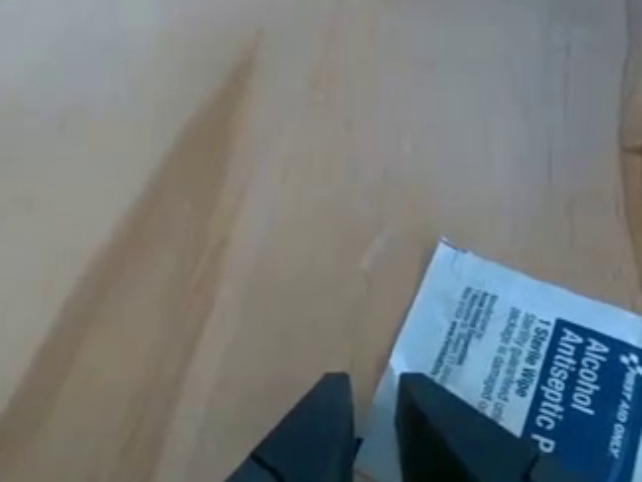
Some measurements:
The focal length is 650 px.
The alcohol packet has a depth from the camera of 3.9 inches.
To reach the alcohol packet, the hand has to go right.
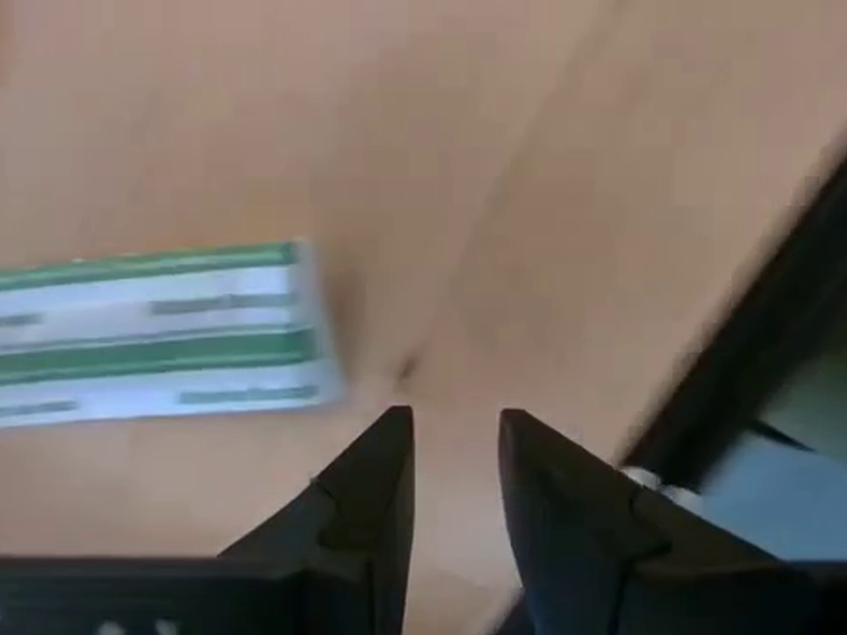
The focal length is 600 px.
The green-printed strip has a depth from the camera of 4.7 inches.
To reach the green-printed strip, the hand has to go left.
